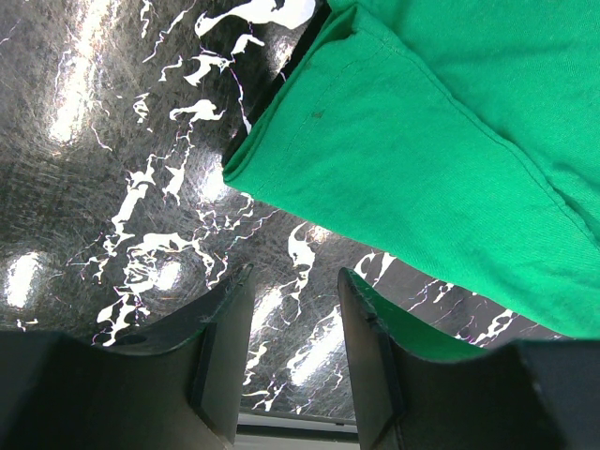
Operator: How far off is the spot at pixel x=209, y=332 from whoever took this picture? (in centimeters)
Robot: 8.3 centimeters.
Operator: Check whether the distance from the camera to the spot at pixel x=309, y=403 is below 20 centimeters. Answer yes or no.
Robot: no
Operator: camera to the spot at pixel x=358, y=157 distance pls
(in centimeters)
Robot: Maybe 19.3 centimeters.
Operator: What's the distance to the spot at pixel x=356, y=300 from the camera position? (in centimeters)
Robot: I'd say 11.4 centimeters.
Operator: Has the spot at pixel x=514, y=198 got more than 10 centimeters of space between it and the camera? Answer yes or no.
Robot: yes
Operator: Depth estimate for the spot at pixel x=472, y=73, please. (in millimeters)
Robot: 178 millimeters.
